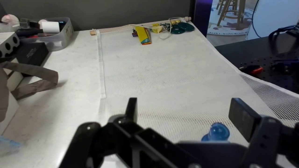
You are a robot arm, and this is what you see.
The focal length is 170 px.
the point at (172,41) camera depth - 0.50 m
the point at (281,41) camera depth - 0.65 m
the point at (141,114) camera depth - 0.30 m
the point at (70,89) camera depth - 0.35 m
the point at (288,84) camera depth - 0.47 m
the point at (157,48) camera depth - 0.47 m
